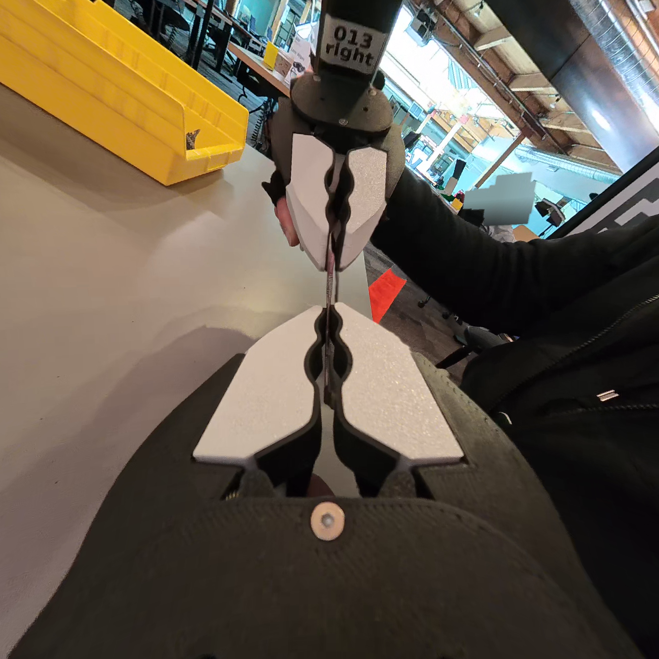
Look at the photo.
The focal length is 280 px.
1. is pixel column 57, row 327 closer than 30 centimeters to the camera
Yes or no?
yes
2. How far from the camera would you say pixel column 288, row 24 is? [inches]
185.6 inches.
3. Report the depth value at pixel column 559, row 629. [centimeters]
Looks like 3.8 centimeters.
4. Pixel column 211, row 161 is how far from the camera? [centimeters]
Its depth is about 40.8 centimeters.
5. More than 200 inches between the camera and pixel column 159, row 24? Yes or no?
no
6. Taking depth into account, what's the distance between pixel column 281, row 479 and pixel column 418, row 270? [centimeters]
About 34.8 centimeters.
